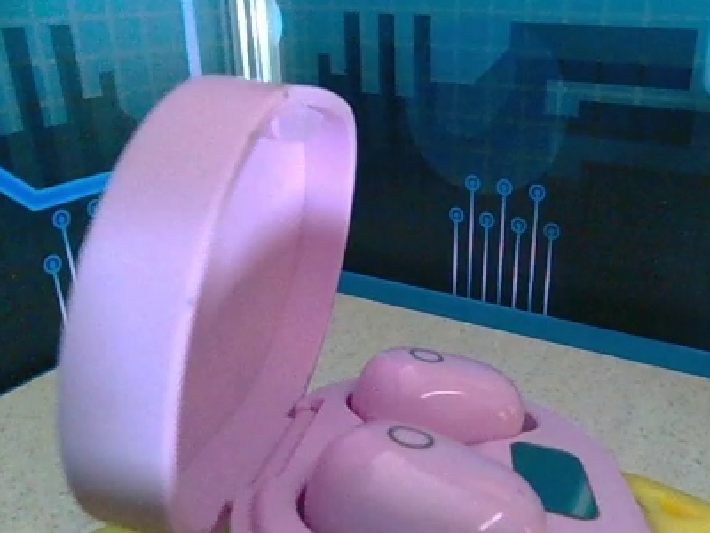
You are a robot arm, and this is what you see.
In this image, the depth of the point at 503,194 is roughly 72 cm.
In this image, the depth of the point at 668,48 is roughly 58 cm.
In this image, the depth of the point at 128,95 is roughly 71 cm.
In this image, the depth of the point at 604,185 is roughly 65 cm.
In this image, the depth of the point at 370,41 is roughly 75 cm.
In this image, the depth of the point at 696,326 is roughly 64 cm.
